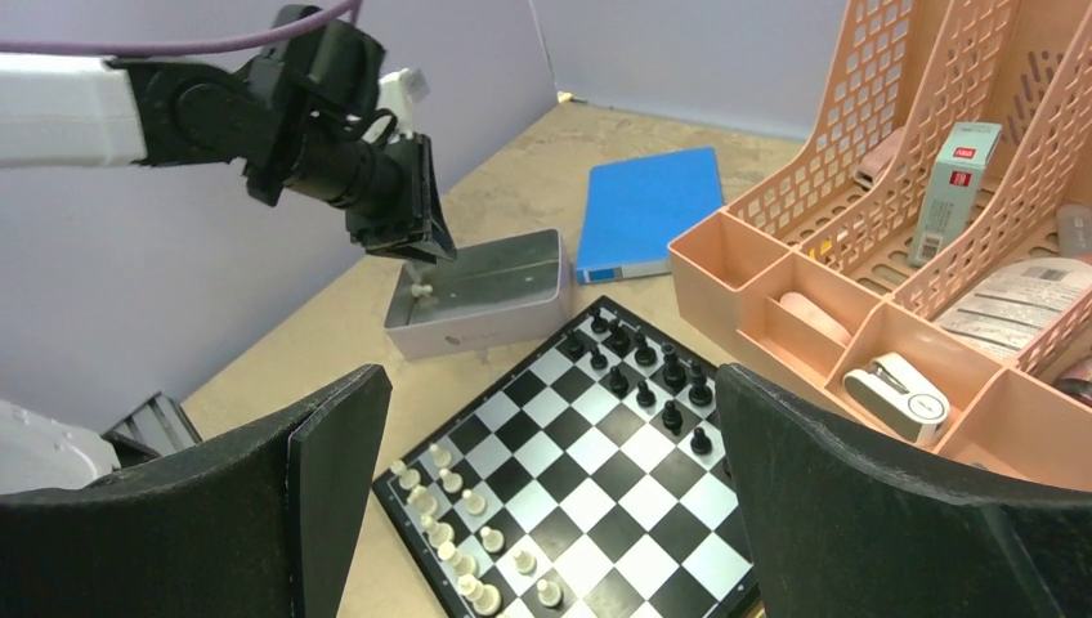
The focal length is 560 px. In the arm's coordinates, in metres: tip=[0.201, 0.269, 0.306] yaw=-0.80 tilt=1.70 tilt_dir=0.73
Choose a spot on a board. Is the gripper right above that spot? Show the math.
Board: pixel (608, 501)
Spot straight below the gripper: below the picture
Error right in the picture ≈ -0.038 m
Error up in the picture ≈ 0.109 m
Picture right, in the arm's axes = (cos(yaw), sin(yaw)) = (cos(-0.80), sin(-0.80)) = (0.697, -0.717)
Picture up, in the arm's axes = (-sin(yaw), cos(yaw)) = (0.717, 0.697)
Move = error right · picture right + error up · picture up = -0.038 · (0.697, -0.717) + 0.109 · (0.717, 0.697) = (0.052, 0.103) m
Target = tip + move = (0.201, 0.269) + (0.052, 0.103) = (0.253, 0.372) m
Length of the move = √(0.052² + 0.103²) = 0.115 m
Lined up (within 0.02 m)? 0.115 ≥ 0.02, so no
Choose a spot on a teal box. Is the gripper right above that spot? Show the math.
Teal box: pixel (969, 147)
Spot straight below the gripper: below the picture
Error right in the picture ≈ 0.281 m
Error up in the picture ≈ 0.296 m
Picture right, in the arm's axes = (cos(yaw), sin(yaw)) = (cos(-0.80), sin(-0.80)) = (0.697, -0.717)
Picture up, in the arm's axes = (-sin(yaw), cos(yaw)) = (0.717, 0.697)
Move = error right · picture right + error up · picture up = 0.281 · (0.697, -0.717) + 0.296 · (0.717, 0.697) = (0.408, 0.005) m
Target = tip + move = (0.201, 0.269) + (0.408, 0.005) = (0.609, 0.274) m
Length of the move = √(0.408² + 0.005²) = 0.408 m
Lined up (within 0.02 m)? 0.408 ≥ 0.02, so no
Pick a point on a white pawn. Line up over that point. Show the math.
White pawn: pixel (448, 477)
Spot straight below the gripper: below the picture
Error right in the picture ≈ -0.165 m
Error up in the picture ≈ 0.143 m
Picture right, in the arm's axes = (cos(yaw), sin(yaw)) = (cos(-0.80), sin(-0.80)) = (0.697, -0.717)
Picture up, in the arm's axes = (-sin(yaw), cos(yaw)) = (0.717, 0.697)
Move = error right · picture right + error up · picture up = -0.165 · (0.697, -0.717) + 0.143 · (0.717, 0.697) = (-0.012, 0.218) m
Target = tip + move = (0.201, 0.269) + (-0.012, 0.218) = (0.189, 0.487) m
Length of the move = √((-0.012)² + 0.218²) = 0.218 m
Lined up before moving (within 0.02 m)? 0.218 ≥ 0.02, so no
